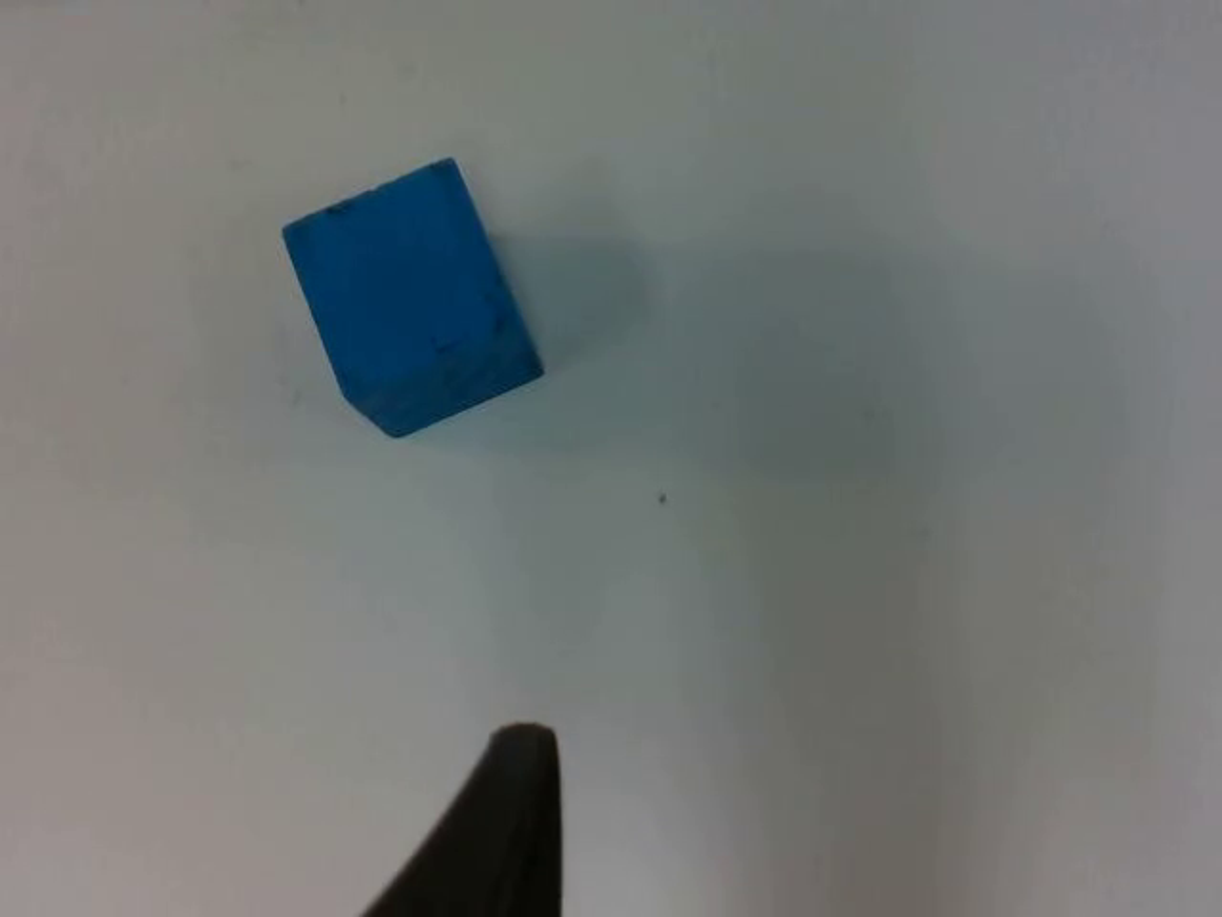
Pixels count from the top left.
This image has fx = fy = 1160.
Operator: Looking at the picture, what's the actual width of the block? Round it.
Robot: Around 0.05 m.
